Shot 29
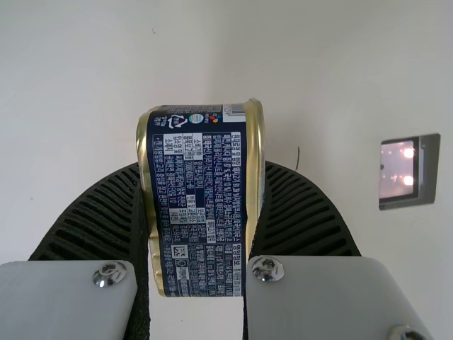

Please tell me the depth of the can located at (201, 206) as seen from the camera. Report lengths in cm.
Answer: 10.4 centimetres
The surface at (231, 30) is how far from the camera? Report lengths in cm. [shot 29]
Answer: 19.0 centimetres
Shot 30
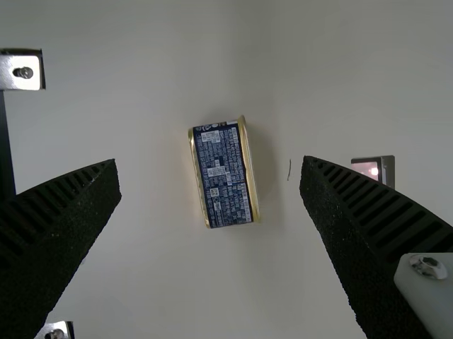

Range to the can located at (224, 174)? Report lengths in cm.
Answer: 23.8 centimetres
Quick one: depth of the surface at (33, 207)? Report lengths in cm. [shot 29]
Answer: 20.7 centimetres
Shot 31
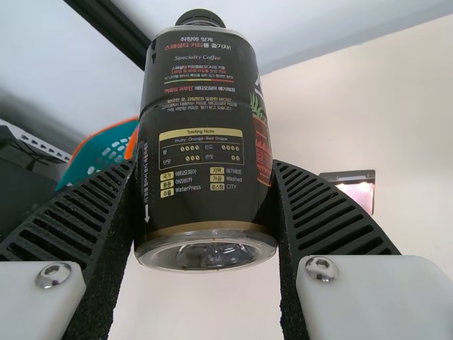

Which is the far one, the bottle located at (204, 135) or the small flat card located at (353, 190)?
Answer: the small flat card
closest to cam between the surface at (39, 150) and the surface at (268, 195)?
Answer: the surface at (268, 195)
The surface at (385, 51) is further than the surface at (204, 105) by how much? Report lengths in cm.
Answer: 24.6 centimetres
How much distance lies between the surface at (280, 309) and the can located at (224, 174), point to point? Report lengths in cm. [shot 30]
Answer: 18.1 centimetres
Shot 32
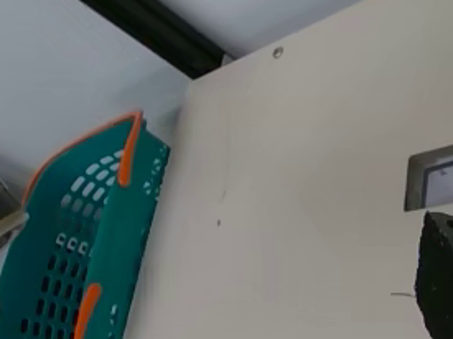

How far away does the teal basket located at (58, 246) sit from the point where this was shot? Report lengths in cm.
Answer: 96.2 centimetres
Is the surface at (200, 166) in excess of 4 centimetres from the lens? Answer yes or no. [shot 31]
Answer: yes
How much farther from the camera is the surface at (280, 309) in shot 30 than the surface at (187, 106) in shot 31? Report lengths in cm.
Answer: 20.5 centimetres
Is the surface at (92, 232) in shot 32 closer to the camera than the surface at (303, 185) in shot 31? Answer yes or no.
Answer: no
